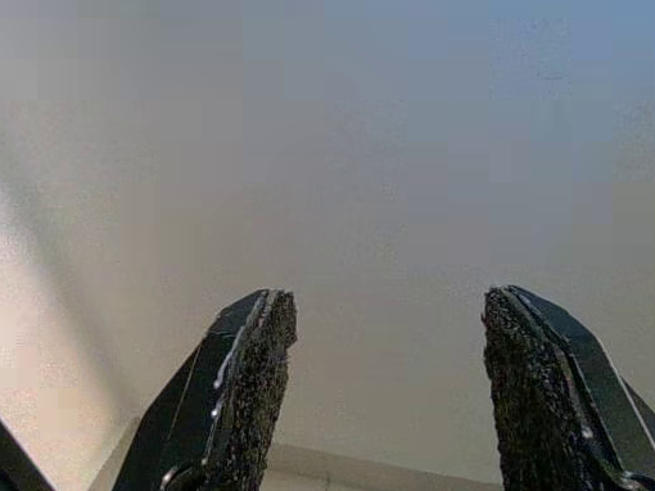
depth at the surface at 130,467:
0.067 meters
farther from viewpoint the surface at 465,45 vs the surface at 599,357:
the surface at 465,45
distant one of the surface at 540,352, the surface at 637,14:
the surface at 637,14
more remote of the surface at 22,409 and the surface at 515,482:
the surface at 22,409
